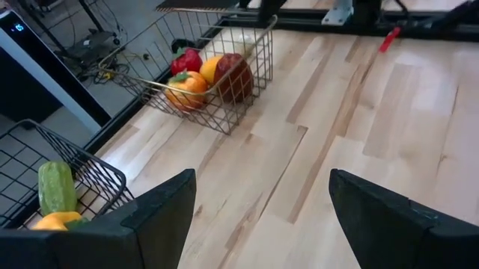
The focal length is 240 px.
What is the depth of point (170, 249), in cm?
7.9
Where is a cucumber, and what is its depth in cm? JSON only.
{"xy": [57, 193], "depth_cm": 37.1}
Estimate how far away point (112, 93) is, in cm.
228.4
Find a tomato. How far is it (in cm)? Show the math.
Location: (187, 62)
Endpoints: (172, 62), (200, 58)
Size in the image = √((200 − 172)² + (62 − 58)²) = 28 px
True size ≈ 6.1 cm
Distance from the camera = focal length × true size ÷ size in the image = 240 × 6.1 ÷ 28 = 52.3 cm
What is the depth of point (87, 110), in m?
1.592
